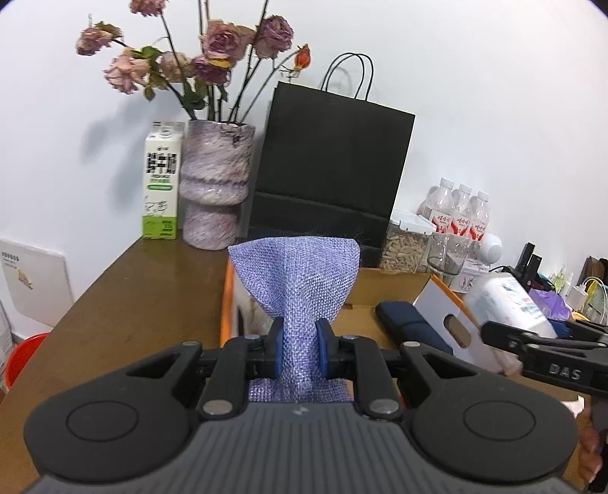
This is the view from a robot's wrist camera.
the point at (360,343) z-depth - 0.100 metres
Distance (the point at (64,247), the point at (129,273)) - 0.477 metres
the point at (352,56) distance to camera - 0.484 metres
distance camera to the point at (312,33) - 0.458 metres
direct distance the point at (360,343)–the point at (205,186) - 0.438 metres
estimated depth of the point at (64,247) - 0.623 metres
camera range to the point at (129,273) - 0.400 metres
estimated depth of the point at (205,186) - 0.465 metres
